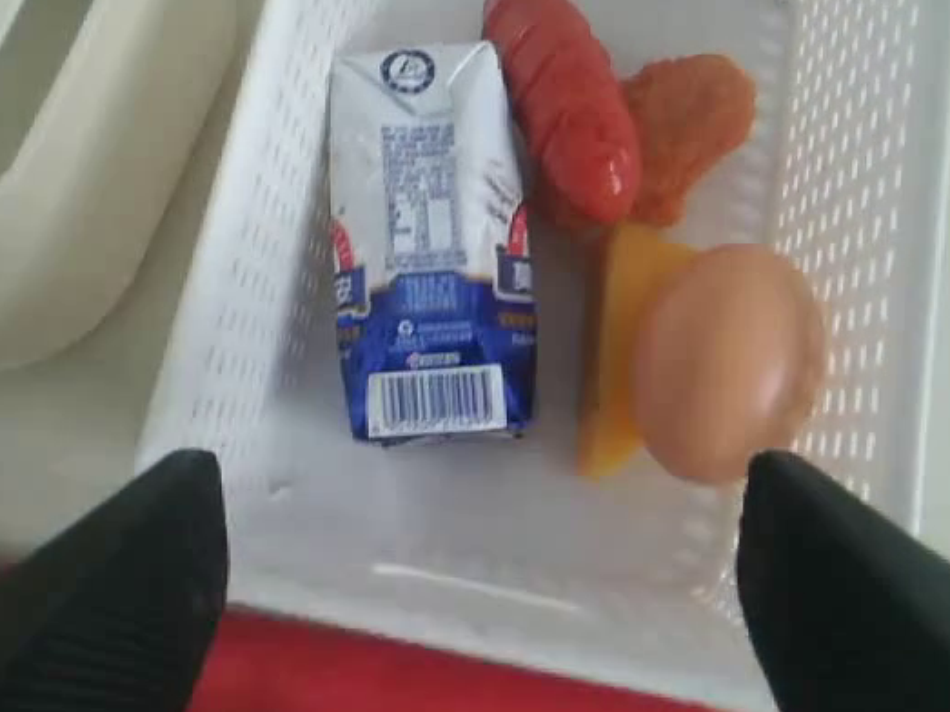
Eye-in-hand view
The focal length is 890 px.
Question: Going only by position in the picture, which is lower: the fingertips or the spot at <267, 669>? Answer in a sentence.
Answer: The spot at <267, 669> is lower in the picture.

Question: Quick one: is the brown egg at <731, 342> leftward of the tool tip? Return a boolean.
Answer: False

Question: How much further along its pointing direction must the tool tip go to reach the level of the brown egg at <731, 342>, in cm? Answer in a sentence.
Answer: The gripper's remaining advance to be level with the brown egg at <731, 342> is 7.4 centimetres.

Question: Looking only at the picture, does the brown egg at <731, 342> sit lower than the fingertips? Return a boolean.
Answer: False.

